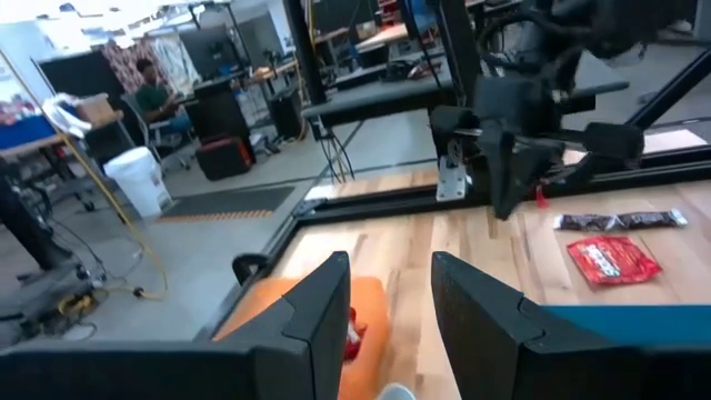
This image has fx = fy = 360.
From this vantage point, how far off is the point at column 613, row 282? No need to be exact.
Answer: 0.41 meters
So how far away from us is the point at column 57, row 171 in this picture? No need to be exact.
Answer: 3.85 meters
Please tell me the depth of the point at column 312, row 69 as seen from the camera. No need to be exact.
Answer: 1.02 meters
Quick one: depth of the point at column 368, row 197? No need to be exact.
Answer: 0.73 meters
